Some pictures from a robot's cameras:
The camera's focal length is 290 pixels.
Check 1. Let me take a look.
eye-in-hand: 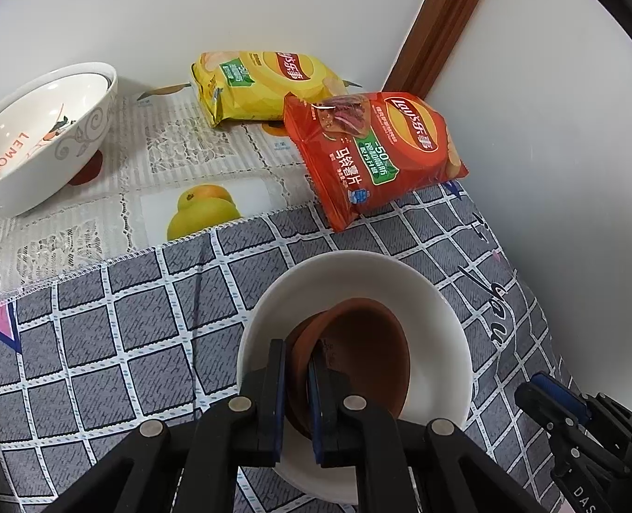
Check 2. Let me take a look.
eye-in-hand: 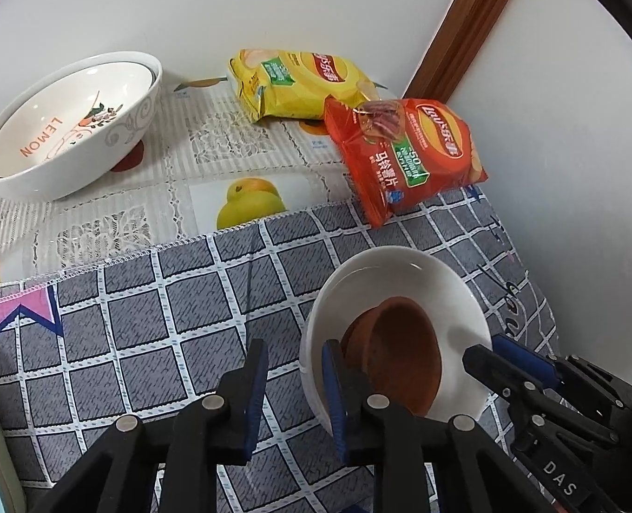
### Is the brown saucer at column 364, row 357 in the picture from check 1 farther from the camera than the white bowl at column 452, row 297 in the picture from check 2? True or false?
False.

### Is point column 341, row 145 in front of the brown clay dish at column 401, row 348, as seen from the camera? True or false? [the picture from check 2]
False.

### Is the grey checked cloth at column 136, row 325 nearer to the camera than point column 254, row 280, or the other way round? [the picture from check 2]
grey checked cloth at column 136, row 325

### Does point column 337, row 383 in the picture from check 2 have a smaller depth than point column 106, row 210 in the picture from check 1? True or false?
True.

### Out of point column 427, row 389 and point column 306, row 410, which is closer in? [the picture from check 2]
point column 427, row 389

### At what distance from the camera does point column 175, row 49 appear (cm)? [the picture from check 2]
24.5

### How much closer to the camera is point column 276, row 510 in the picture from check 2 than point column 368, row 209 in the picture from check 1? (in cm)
10.4

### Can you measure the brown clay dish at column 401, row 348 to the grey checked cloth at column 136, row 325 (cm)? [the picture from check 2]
16.1

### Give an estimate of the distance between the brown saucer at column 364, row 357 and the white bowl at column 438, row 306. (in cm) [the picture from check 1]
5.1

